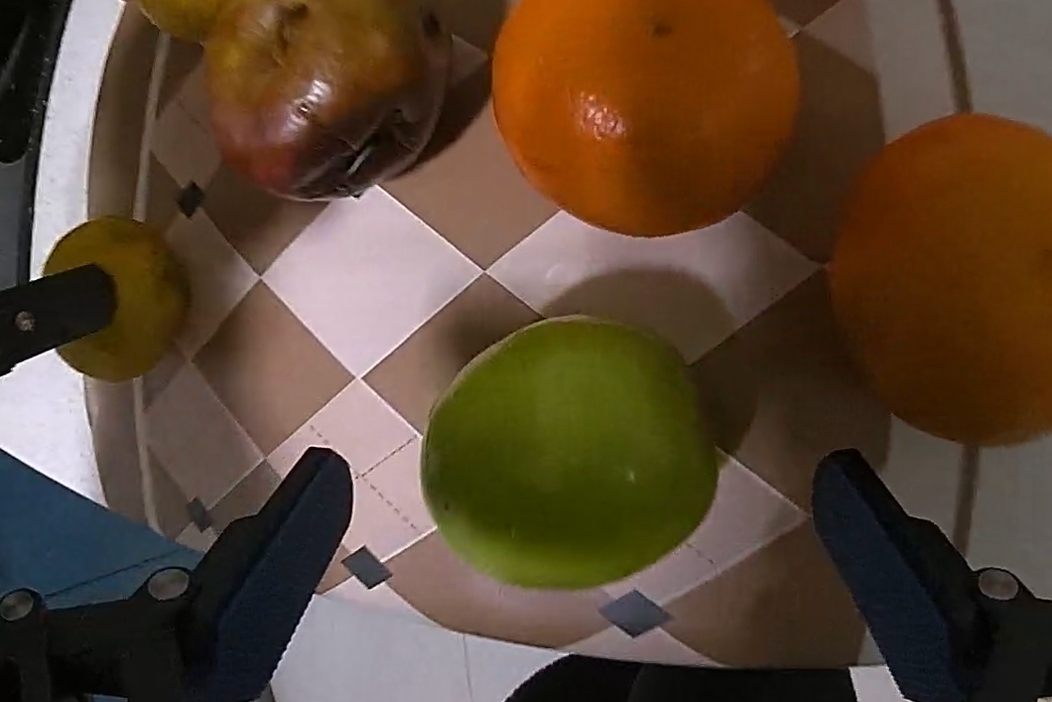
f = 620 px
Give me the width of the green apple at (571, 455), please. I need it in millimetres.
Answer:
55 mm
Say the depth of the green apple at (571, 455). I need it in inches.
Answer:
4.0 in
